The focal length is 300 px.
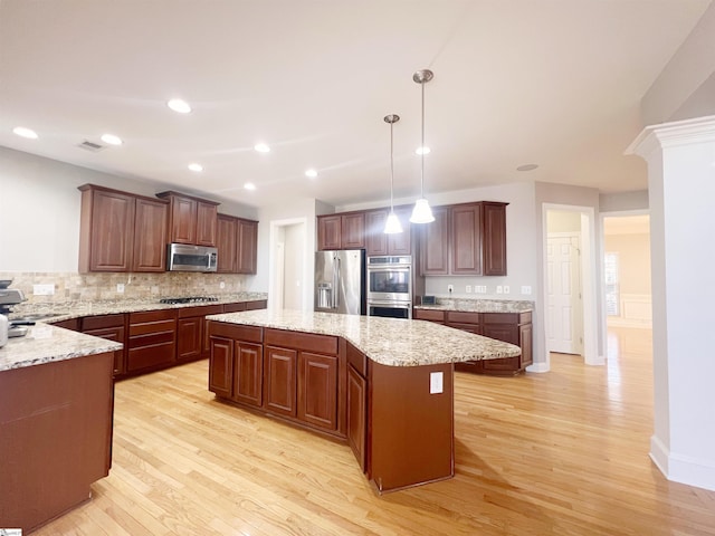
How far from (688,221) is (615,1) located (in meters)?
1.41

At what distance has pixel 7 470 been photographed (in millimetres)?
1375

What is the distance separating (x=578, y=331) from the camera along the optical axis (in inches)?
199

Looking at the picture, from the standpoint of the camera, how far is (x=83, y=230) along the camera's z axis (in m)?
3.69

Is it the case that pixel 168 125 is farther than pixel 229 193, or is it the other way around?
pixel 229 193

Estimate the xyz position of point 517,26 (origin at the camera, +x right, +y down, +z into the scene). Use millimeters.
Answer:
(872, -1315, 1625)

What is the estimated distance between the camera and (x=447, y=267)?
444 centimetres

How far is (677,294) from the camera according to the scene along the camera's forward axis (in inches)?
76.6

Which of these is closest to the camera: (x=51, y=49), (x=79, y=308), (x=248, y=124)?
(x=51, y=49)

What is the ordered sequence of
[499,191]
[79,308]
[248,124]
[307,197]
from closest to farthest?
1. [248,124]
2. [79,308]
3. [499,191]
4. [307,197]

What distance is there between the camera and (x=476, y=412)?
2861mm

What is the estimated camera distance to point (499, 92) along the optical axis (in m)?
2.22

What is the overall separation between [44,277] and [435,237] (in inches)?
195

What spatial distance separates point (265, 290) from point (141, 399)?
117 inches

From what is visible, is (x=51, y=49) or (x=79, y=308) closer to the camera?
(x=51, y=49)

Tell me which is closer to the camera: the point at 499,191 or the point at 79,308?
the point at 79,308

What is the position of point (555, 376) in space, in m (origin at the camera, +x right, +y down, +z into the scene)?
(2.61, 1.44, 3.94)

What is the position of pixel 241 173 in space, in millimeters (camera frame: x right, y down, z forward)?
(-1552, -1267, 4012)

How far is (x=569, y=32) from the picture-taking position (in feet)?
5.48

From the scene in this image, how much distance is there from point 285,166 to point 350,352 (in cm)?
258

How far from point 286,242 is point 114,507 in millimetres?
5720

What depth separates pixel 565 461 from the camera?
6.86ft

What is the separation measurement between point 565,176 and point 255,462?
4804 mm
